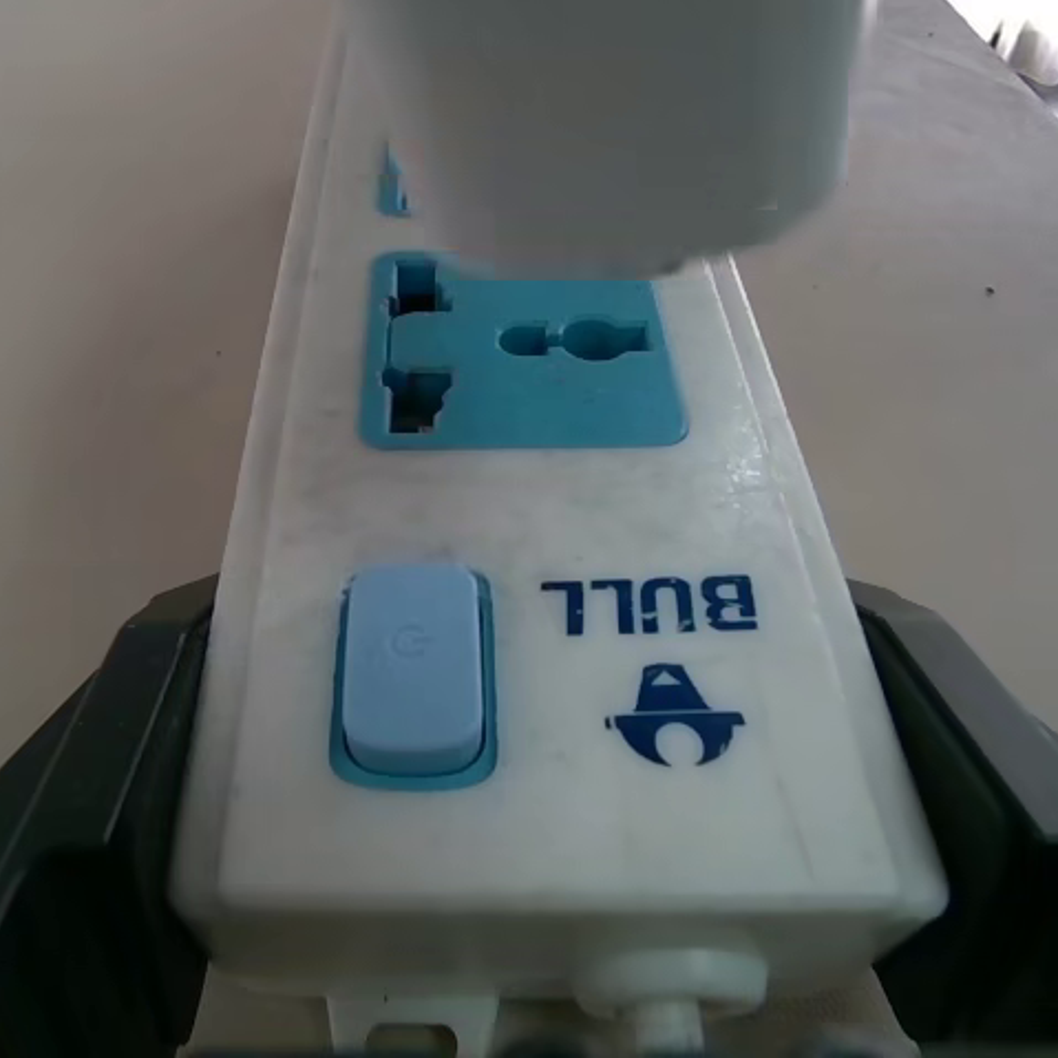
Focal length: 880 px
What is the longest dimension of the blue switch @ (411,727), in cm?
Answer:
About 1.8 centimetres
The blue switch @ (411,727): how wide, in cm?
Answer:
About 1.2 centimetres
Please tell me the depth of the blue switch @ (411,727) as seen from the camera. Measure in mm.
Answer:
About 66 millimetres
